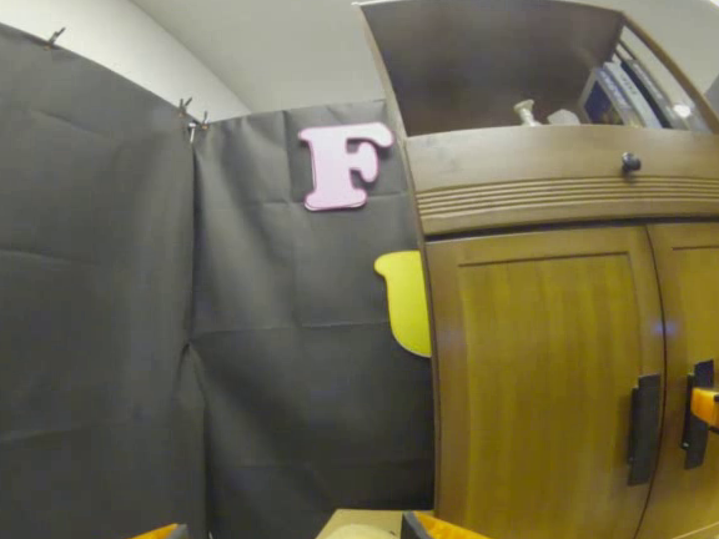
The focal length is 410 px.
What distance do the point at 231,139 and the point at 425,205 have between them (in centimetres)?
76.1

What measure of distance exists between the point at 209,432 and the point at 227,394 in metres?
0.126

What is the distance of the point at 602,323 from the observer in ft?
1.290

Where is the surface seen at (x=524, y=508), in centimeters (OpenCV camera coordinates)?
(21.7, 30.8, 37.0)

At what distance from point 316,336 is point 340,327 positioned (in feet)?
0.193

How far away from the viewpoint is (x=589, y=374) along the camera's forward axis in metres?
0.386

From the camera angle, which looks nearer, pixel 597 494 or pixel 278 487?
pixel 597 494

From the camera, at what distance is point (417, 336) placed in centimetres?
79.9

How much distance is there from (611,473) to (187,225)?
106.9cm

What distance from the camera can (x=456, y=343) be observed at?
1.380 ft

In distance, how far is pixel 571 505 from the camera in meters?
0.353

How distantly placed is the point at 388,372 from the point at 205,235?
0.588 meters

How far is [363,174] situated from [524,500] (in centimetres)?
83.6

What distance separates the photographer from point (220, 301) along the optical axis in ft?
3.000

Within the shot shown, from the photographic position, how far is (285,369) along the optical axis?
2.864 ft

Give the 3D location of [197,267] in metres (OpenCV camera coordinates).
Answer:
(-0.399, -0.013, 0.937)

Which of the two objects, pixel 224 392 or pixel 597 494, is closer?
pixel 597 494

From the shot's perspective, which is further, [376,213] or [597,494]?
[376,213]

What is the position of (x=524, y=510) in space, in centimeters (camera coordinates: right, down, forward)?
(21.7, 31.2, 37.0)

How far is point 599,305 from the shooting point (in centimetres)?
39.8

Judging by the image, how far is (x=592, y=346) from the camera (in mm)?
392
